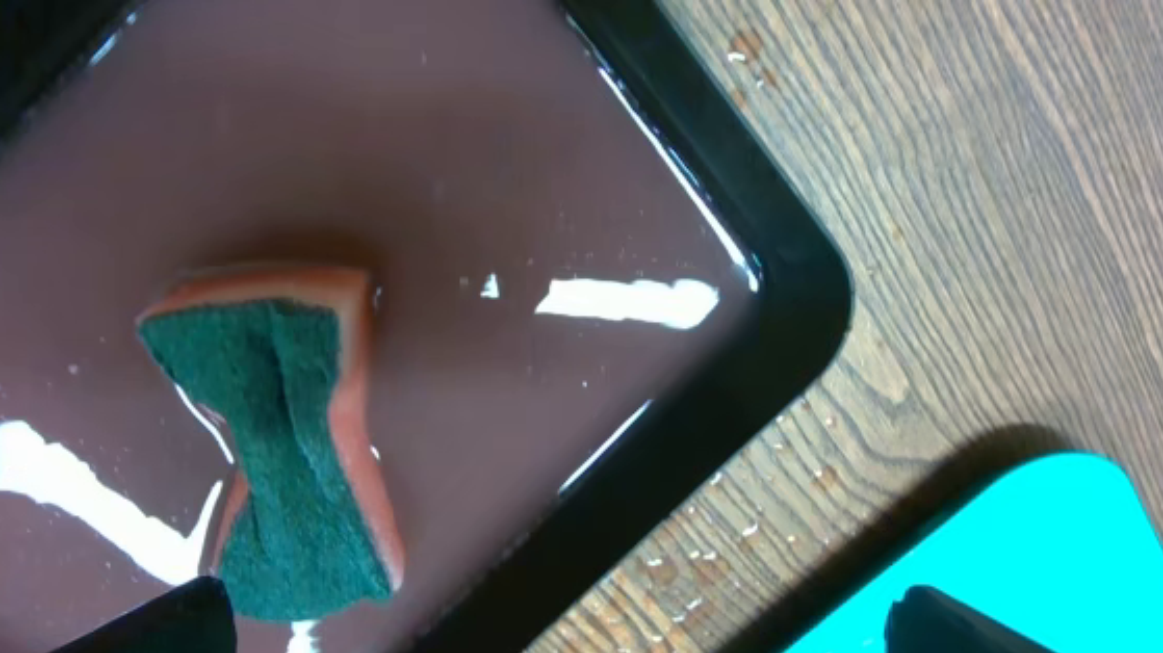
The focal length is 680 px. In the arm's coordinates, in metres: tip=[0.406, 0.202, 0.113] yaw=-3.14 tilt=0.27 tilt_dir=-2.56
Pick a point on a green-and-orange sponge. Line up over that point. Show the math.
Green-and-orange sponge: pixel (279, 471)
Where the gripper would land: (471, 376)
Gap right in the picture: about -0.051 m
Gap up in the picture: about -0.014 m
Picture right, in the arm's axes = (cos(yaw), sin(yaw)) = (cos(-3.14), sin(-3.14)) = (-1.000, -0.002)
Picture up, in the arm's axes = (-sin(yaw), cos(yaw)) = (0.002, -1.000)
Move = gap right * picture right + gap up * picture up = -0.051 * (-1.000, -0.002) + (-0.014) * (0.002, -1.000) = (0.051, 0.014) m
Target = tip + move = (0.406, 0.202) + (0.051, 0.014) = (0.457, 0.216) m
Distance to move = sqrt(0.051^2 + 0.014^2) = 0.053 m
Lined up before moving (within 0.02 m)? 0.053 >= 0.02, so no
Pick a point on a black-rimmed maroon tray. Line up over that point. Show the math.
Black-rimmed maroon tray: pixel (768, 250)
Where the gripper would land: (471, 376)
Gap right in the picture: about 0.086 m
Gap up in the picture: about 0.037 m
Picture right, in the arm's axes = (cos(yaw), sin(yaw)) = (cos(-3.14), sin(-3.14)) = (-1.000, -0.002)
Picture up, in the arm's axes = (-sin(yaw), cos(yaw)) = (0.002, -1.000)
Move = gap right * picture right + gap up * picture up = 0.086 * (-1.000, -0.002) + 0.037 * (0.002, -1.000) = (-0.086, -0.037) m
Target = tip + move = (0.406, 0.202) + (-0.086, -0.037) = (0.320, 0.165) m
Distance to move = sqrt((-0.086)^2 + (-0.037)^2) = 0.094 m
Lined up before moving (within 0.02 m)? 0.094 >= 0.02, so no
